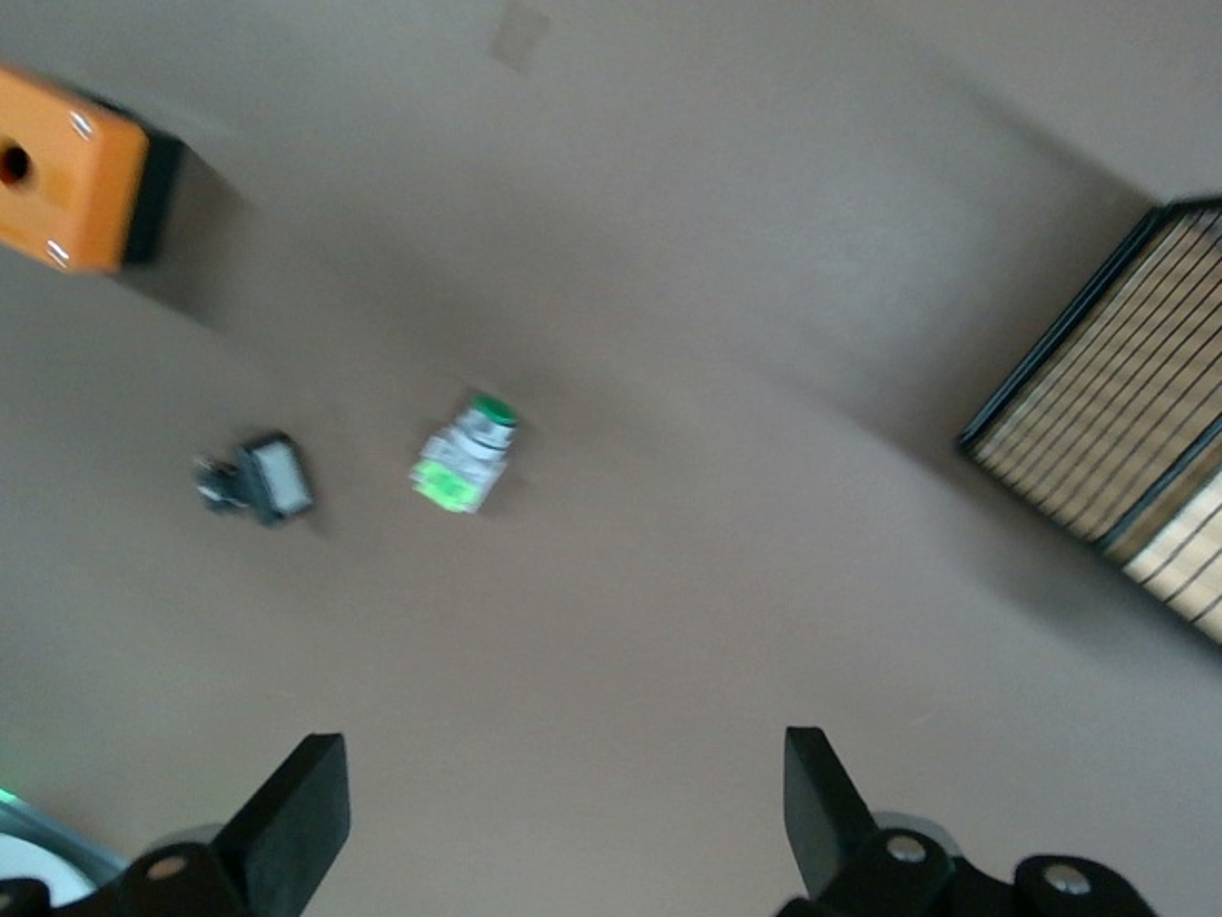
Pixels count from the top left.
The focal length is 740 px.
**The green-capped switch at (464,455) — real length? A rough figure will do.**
7 centimeters

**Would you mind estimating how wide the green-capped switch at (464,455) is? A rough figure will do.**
4 centimeters

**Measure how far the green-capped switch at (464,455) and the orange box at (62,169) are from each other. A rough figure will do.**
24 centimeters

